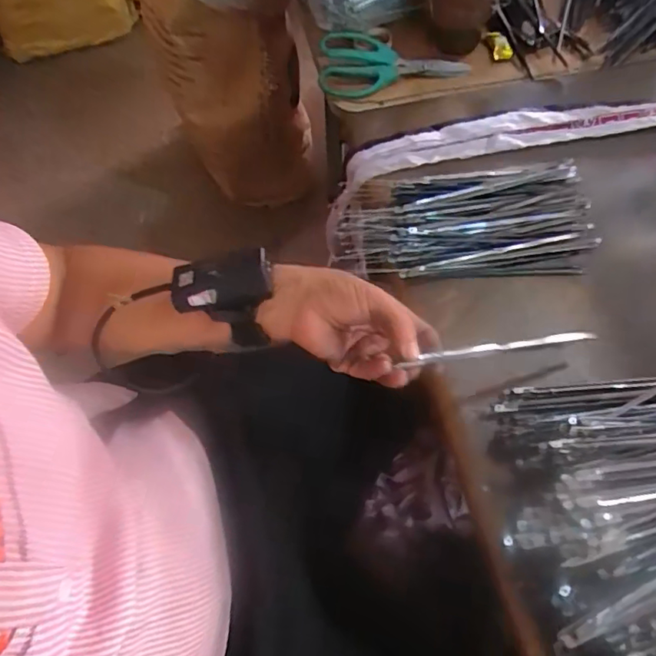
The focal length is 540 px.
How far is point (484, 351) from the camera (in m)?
0.42
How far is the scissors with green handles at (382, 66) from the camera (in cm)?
63.3
